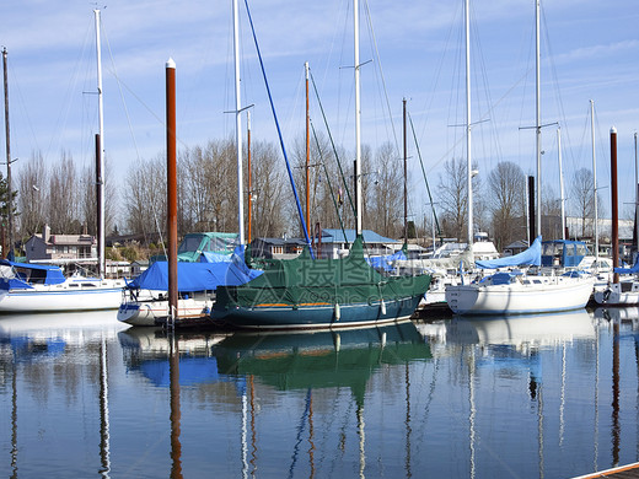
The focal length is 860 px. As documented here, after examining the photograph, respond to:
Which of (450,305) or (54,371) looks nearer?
(54,371)

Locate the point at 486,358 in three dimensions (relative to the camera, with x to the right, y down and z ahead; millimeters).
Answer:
(5053, 3605, 25865)

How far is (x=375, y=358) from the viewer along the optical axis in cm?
2609

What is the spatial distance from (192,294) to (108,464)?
2526 centimetres

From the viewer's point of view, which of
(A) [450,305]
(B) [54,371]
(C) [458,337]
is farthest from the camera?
(A) [450,305]

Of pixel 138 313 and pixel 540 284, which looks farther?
pixel 540 284

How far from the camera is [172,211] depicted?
31922mm

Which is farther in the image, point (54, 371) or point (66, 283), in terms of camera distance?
point (66, 283)

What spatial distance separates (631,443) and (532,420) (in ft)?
7.66

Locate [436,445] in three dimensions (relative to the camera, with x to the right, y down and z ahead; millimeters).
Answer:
(1873, 3289, 13542)

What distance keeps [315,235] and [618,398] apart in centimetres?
5674

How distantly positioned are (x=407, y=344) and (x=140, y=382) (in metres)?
11.7

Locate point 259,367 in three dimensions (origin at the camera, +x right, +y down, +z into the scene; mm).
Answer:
(-1676, 3610, 23918)

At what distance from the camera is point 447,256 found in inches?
2074

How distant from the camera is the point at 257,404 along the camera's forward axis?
17.9 m

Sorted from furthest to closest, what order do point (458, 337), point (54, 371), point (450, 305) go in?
point (450, 305), point (458, 337), point (54, 371)

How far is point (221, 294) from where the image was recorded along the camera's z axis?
3266 cm

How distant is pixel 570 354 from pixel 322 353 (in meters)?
7.73

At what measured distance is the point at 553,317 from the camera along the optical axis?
41.2 metres

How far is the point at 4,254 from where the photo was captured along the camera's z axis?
197ft

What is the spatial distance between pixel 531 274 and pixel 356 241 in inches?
592

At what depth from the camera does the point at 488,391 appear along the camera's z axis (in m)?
19.2

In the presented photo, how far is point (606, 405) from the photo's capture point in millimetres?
16868
